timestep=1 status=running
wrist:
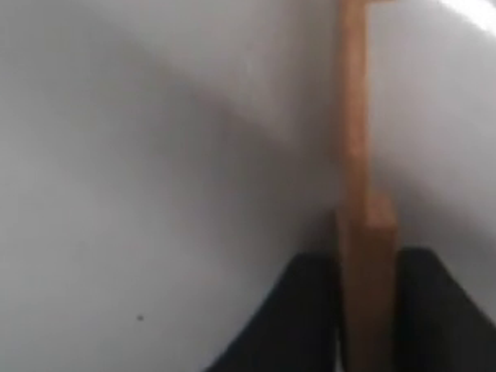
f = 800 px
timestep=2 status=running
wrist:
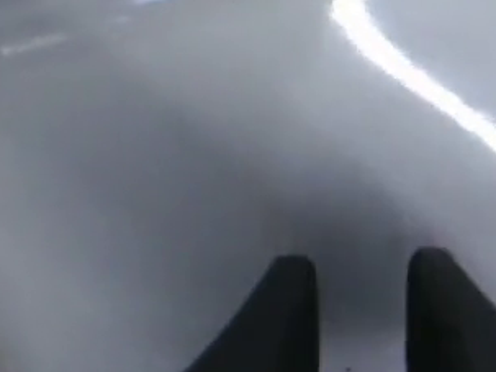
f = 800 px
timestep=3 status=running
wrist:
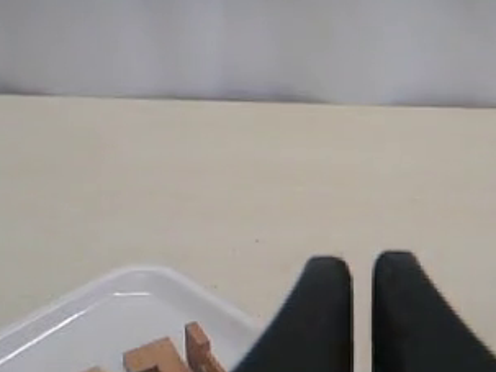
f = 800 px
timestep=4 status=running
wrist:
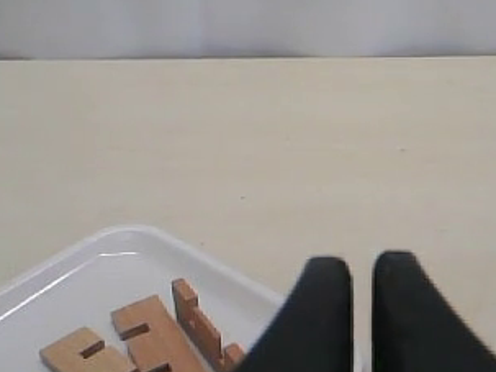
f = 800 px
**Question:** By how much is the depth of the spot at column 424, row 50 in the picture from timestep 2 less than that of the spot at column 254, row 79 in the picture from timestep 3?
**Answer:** 61.4 centimeters

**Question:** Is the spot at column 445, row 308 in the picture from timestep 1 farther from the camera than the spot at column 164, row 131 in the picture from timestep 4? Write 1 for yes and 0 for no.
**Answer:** 0

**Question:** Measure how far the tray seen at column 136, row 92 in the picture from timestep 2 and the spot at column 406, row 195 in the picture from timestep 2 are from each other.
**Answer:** 4.5 centimeters

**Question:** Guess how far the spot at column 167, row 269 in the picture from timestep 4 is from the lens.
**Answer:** 46.3 centimeters

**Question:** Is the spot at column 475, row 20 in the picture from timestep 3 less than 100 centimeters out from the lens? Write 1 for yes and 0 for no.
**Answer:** 1

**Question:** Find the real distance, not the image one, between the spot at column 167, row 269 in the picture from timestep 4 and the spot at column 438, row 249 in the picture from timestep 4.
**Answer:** 15.4 centimeters

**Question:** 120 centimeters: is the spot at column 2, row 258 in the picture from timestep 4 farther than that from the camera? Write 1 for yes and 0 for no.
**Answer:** 0

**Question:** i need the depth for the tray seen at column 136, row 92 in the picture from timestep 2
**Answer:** 12.1 centimeters

